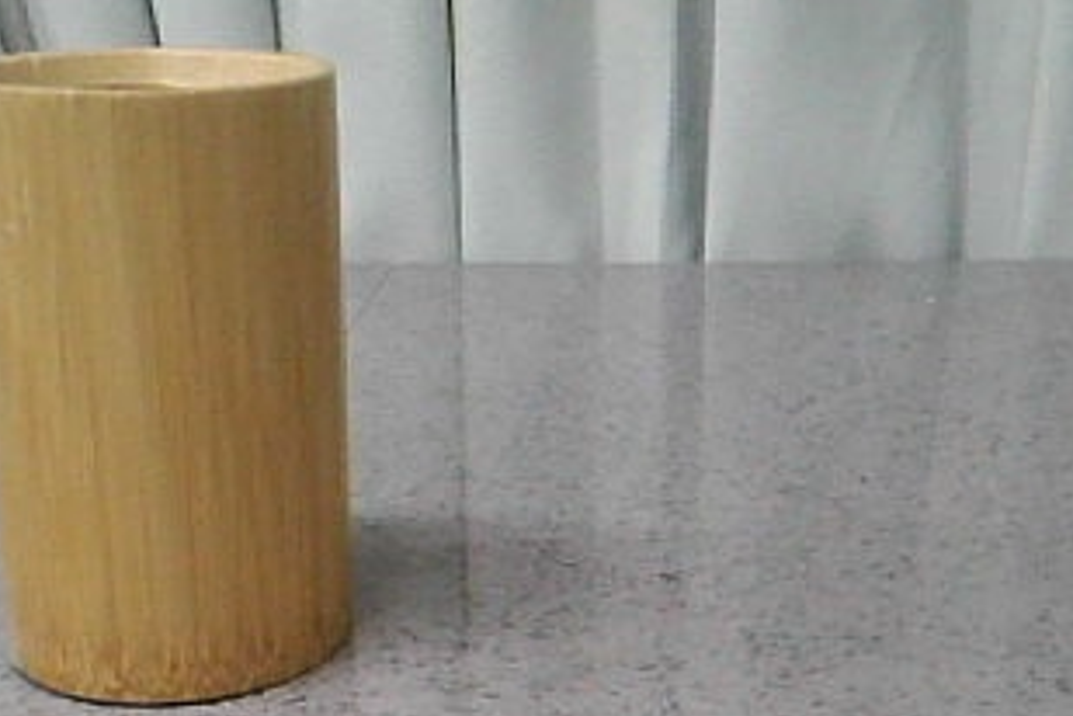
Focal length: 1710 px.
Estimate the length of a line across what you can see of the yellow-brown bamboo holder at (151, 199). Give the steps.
Real size ≈ 14.9 cm
Opposite edges: (139, 49), (170, 698)
Size in pixels = √((170 - 139)² + (698 - 49)²) = 650 px
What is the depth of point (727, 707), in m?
0.365
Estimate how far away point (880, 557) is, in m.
0.441
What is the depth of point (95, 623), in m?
0.365
